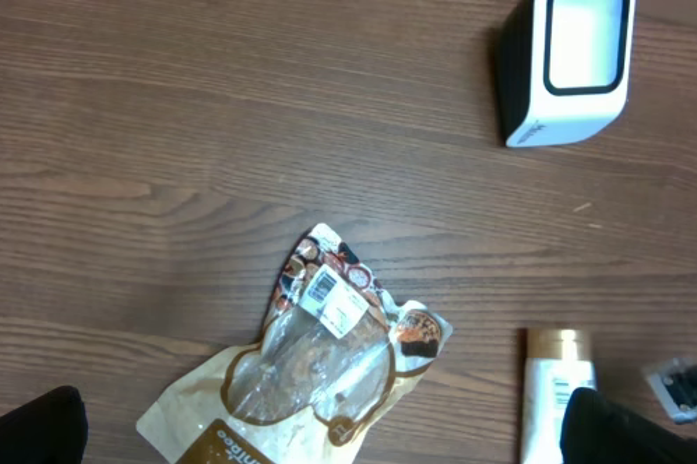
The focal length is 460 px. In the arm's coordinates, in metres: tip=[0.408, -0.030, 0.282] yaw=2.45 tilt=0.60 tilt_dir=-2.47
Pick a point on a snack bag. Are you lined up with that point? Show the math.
Snack bag: at (257, 424)
Where the gripper would land, going straight down: (267, 339)
Error right in the picture ≈ -0.006 m
Error up in the picture ≈ -0.063 m
Picture right, in the arm's axes = (cos(yaw), sin(yaw)) = (cos(2.45), sin(2.45)) = (-0.770, 0.638)
Picture up, in the arm's axes = (-sin(yaw), cos(yaw)) = (-0.638, -0.770)
Move = error right · picture right + error up · picture up = -0.006 · (-0.770, 0.638) + (-0.063) · (-0.638, -0.770) = (0.045, 0.045) m
Target = tip + move = (0.408, -0.030) + (0.045, 0.045) = (0.453, 0.015) m
Length of the move = √(0.045² + 0.045²) = 0.064 m
Lined up (within 0.02 m)? 0.064 ≥ 0.02, so no
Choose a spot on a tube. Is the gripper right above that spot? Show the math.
Tube: at (559, 371)
Where the gripper would land, going straight down: (267, 339)
Error right in the picture ≈ 0.240 m
Error up in the picture ≈ -0.025 m
Picture right, in the arm's axes = (cos(yaw), sin(yaw)) = (cos(2.45), sin(2.45)) = (-0.770, 0.638)
Picture up, in the arm's axes = (-sin(yaw), cos(yaw)) = (-0.638, -0.770)
Move = error right · picture right + error up · picture up = 0.240 · (-0.770, 0.638) + (-0.025) · (-0.638, -0.770) = (-0.169, 0.172) m
Target = tip + move = (0.408, -0.030) + (-0.169, 0.172) = (0.239, 0.142) m
Length of the move = √((-0.169)² + 0.172²) = 0.241 m
Lined up (within 0.02 m)? 0.241 ≥ 0.02, so no
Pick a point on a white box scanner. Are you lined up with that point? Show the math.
White box scanner: at (565, 41)
Where the gripper would land, going straight down: (267, 339)
Error right in the picture ≈ 0.228 m
Error up in the picture ≈ 0.238 m
Picture right, in the arm's axes = (cos(yaw), sin(yaw)) = (cos(2.45), sin(2.45)) = (-0.770, 0.638)
Picture up, in the arm's axes = (-sin(yaw), cos(yaw)) = (-0.638, -0.770)
Move = error right · picture right + error up · picture up = 0.228 · (-0.770, 0.638) + 0.238 · (-0.638, -0.770) = (-0.327, -0.038) m
Target = tip + move = (0.408, -0.030) + (-0.327, -0.038) = (0.081, -0.068) m
Length of the move = √((-0.327)² + (-0.038)²) = 0.329 m
Lined up (within 0.02 m)? 0.329 ≥ 0.02, so no
